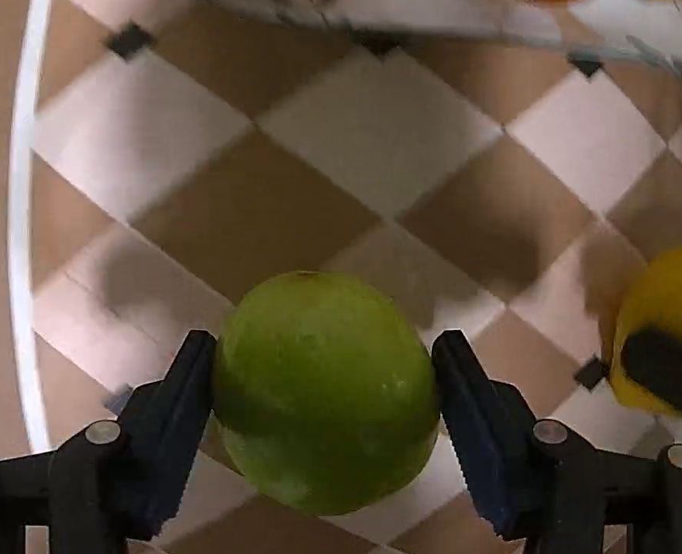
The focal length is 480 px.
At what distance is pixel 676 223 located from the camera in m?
0.16

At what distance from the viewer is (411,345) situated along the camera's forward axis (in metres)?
0.10

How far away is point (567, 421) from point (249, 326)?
13.1 centimetres

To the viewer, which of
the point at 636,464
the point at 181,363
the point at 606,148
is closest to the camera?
the point at 636,464

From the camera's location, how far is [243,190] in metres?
0.14

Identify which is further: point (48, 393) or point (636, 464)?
point (48, 393)

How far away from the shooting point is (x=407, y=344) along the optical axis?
103 millimetres

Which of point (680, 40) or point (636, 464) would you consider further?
point (680, 40)

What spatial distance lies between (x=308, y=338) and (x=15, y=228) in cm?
10.9

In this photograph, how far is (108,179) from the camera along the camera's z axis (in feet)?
0.43

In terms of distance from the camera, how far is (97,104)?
0.13 metres

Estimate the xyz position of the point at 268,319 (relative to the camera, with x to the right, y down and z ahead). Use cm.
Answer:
(-1.5, 0.9, 9.9)

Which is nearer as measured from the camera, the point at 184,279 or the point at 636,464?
the point at 636,464

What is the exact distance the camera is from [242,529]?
14.9 cm

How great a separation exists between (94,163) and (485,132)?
5.01 inches

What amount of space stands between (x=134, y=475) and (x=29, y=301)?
3.72 inches

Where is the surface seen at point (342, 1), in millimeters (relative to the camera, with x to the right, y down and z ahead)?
(1, -80, 122)

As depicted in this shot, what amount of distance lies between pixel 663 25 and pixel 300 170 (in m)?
0.16

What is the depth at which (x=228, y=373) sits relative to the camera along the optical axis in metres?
0.10

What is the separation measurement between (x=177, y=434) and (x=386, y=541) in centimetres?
11.2

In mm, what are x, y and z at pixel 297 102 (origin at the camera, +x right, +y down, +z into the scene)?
(-13, -53, 138)

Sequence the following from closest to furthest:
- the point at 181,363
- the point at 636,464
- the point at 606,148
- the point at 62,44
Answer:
the point at 636,464 < the point at 181,363 < the point at 62,44 < the point at 606,148

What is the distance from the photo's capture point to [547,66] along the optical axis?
14.8 cm
